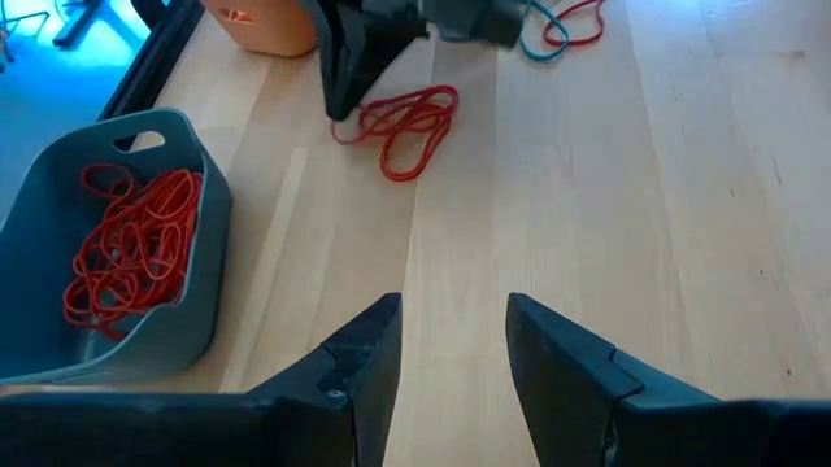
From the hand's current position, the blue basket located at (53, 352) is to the left.
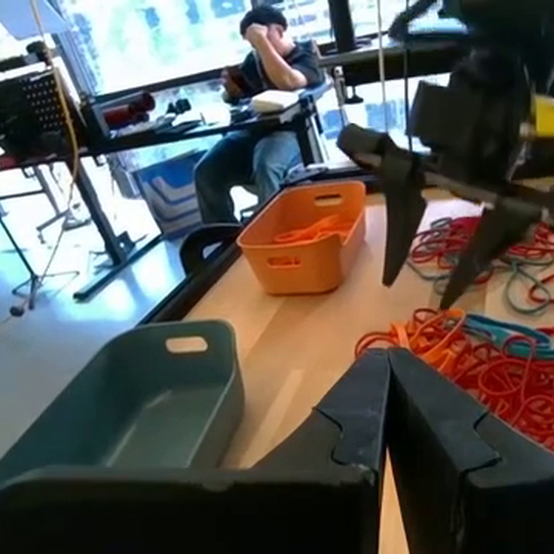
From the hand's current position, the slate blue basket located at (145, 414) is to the left.
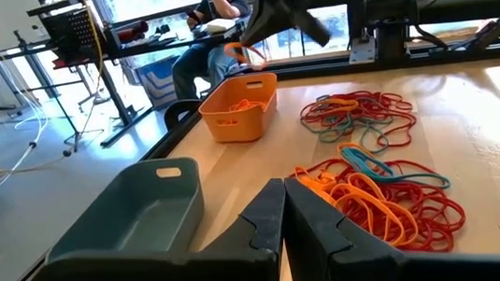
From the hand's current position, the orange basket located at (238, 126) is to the left.
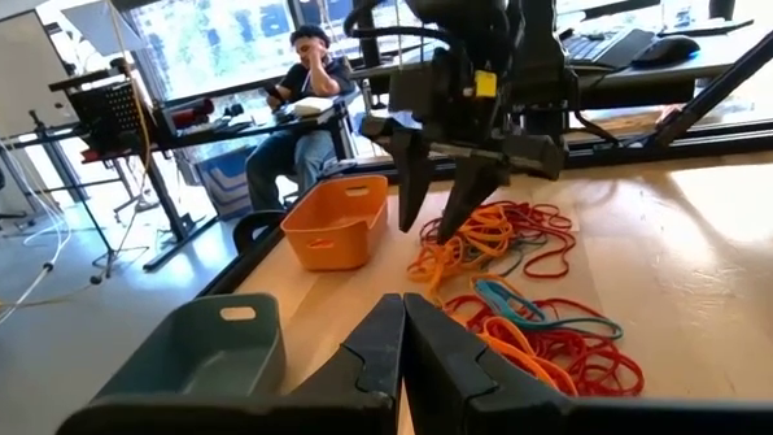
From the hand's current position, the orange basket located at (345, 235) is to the left.
